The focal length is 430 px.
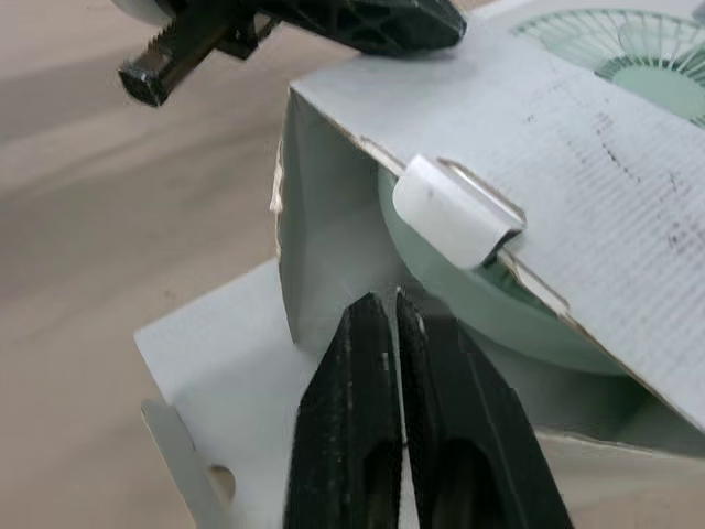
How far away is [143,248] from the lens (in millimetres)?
199

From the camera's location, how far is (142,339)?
0.17 meters

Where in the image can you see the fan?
(496, 321)

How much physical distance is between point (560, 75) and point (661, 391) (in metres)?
0.11

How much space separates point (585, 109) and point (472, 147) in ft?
0.14

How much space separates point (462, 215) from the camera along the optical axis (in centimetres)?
10.2

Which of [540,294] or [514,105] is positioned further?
[514,105]

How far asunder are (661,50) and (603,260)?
108 mm

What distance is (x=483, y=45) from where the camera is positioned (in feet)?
0.50

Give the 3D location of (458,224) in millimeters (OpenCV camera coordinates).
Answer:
(25, -10, 103)

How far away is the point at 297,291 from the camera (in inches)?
7.21

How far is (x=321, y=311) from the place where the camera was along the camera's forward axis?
0.18 metres

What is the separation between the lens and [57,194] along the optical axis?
0.713 ft

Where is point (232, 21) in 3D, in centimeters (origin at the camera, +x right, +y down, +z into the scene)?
(-4.2, -8.5, 15.0)

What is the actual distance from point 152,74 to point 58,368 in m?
0.12

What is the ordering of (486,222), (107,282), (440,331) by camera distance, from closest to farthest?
(440,331) < (486,222) < (107,282)

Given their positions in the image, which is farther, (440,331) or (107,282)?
(107,282)

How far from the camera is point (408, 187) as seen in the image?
0.11 m
